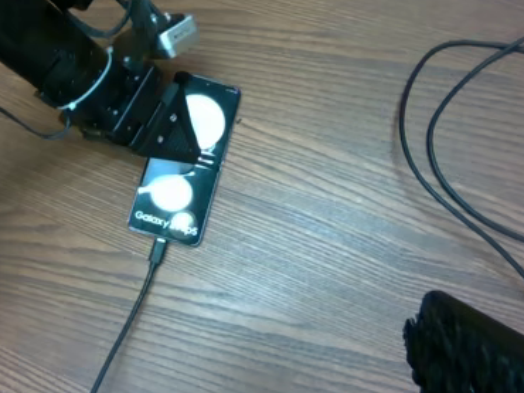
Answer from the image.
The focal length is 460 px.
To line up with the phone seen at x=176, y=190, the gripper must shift left.
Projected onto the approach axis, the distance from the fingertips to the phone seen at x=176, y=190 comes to 30.9 cm.
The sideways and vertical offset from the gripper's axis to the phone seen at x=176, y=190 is 2.1 cm left and 15.1 cm down.
